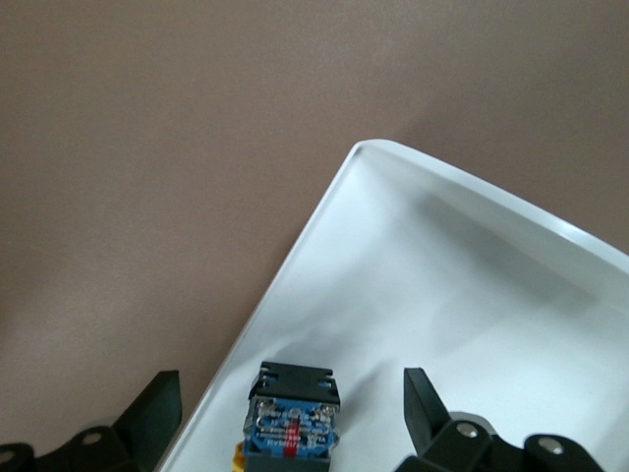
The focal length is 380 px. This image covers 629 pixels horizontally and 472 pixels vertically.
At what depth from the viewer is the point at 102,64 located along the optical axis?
22.3cm

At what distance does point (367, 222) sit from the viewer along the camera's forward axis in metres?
0.164

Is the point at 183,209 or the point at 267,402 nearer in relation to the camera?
the point at 267,402

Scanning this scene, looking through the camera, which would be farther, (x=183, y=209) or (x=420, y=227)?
(x=183, y=209)

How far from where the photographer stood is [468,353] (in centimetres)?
17.6

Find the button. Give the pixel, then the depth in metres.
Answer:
[292,419], 0.143 metres

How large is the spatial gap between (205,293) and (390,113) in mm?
163

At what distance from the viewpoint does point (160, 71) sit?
22.5 cm

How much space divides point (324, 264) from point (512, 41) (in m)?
0.189

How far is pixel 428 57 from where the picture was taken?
231 mm

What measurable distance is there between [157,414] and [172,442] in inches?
2.52

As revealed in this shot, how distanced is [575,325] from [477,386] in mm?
53

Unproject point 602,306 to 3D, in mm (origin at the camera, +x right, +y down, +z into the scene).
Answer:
(130, 31, 171)

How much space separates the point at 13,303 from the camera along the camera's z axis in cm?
24.1

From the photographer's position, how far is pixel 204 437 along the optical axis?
0.560ft

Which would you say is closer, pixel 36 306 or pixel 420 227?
pixel 420 227

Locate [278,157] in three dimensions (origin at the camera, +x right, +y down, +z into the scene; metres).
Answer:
(-0.024, -0.049, 0.236)

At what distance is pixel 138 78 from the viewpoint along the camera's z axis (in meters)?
0.225
